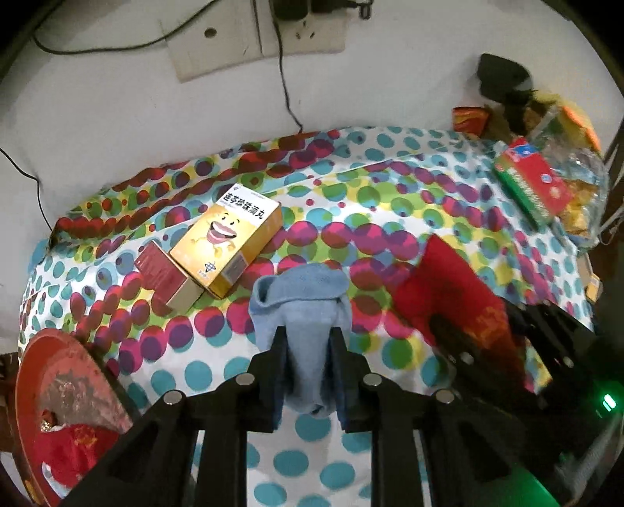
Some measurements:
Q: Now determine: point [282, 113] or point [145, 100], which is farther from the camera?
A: point [282, 113]
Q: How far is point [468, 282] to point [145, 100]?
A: approximately 33.0 centimetres
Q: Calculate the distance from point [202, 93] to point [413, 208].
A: approximately 24.8 centimetres
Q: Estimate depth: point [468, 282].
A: approximately 12.8 centimetres
